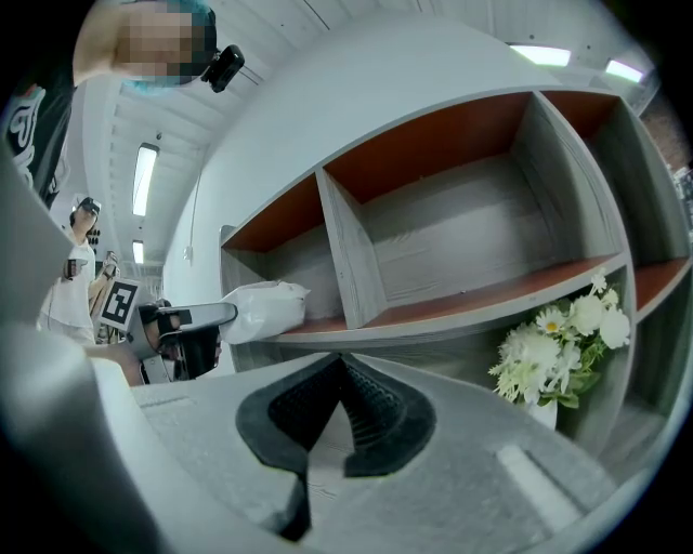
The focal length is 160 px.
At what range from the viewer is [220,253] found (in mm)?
324

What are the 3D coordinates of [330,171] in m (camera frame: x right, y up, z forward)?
(-0.021, 0.141, 0.199)

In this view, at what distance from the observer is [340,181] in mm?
224

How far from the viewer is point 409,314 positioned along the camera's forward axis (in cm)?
17.3

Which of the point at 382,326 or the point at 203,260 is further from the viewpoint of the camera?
the point at 203,260

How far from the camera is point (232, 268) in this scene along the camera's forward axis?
342 millimetres

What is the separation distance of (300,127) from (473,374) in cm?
75.6

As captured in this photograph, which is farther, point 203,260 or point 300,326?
point 203,260

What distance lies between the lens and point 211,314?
0.17 m

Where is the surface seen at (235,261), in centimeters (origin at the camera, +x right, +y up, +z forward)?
(-26.9, 3.4, 35.4)

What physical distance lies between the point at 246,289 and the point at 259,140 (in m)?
0.71

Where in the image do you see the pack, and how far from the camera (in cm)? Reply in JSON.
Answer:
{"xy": [262, 307], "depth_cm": 20.6}

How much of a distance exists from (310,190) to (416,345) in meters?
0.30

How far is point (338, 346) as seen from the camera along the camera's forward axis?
0.30 m

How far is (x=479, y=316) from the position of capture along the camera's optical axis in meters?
0.11

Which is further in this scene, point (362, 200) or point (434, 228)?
point (362, 200)

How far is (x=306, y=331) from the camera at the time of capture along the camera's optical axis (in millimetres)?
196

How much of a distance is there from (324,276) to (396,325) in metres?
0.23
